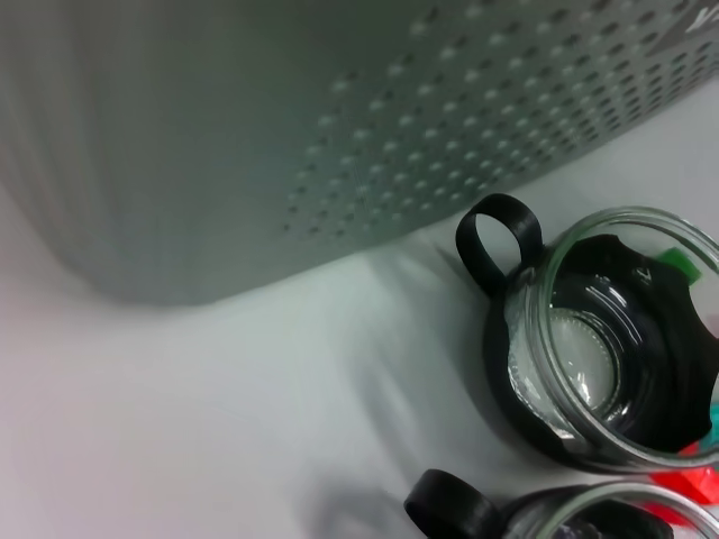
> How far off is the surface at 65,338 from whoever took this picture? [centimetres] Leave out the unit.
19.4
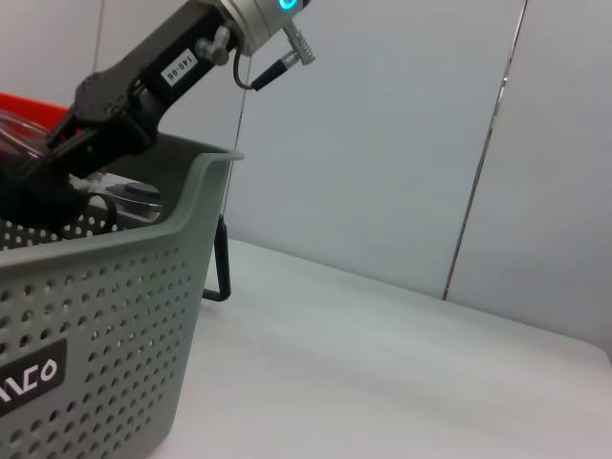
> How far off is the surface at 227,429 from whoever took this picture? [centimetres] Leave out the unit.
40.5
